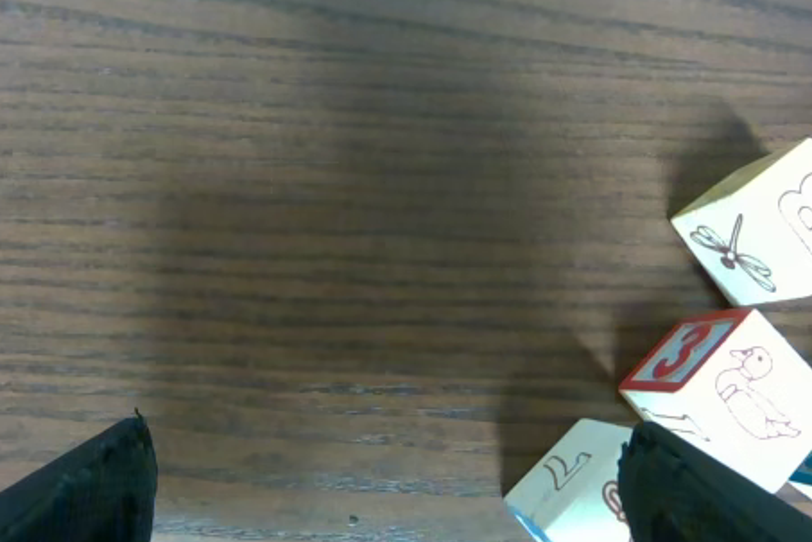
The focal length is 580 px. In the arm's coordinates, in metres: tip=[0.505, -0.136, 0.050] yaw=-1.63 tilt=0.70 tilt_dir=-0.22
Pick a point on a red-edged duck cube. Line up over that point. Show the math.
Red-edged duck cube: at (726, 393)
Going straight down, the gripper lands at: (355, 428)
Error right in the image ≈ 0.084 m
Error up in the image ≈ 0.010 m
Image right, in the arm's axes = (cos(yaw), sin(yaw)) = (cos(-1.63), sin(-1.63)) = (-0.059, -0.998)
Image up, in the arm's axes = (-sin(yaw), cos(yaw)) = (0.998, -0.059)
Move = error right × image right + error up × image up = 0.084 × (-0.059, -0.998) + 0.010 × (0.998, -0.059) = (0.005, -0.084) m
Goal = tip + move = (0.505, -0.136) + (0.005, -0.084) = (0.510, -0.220) m
Length of the move = √(0.005² + (-0.084)²) = 0.084 m
Already lined up (within 0.02 m)? 0.084 ≥ 0.02, so no
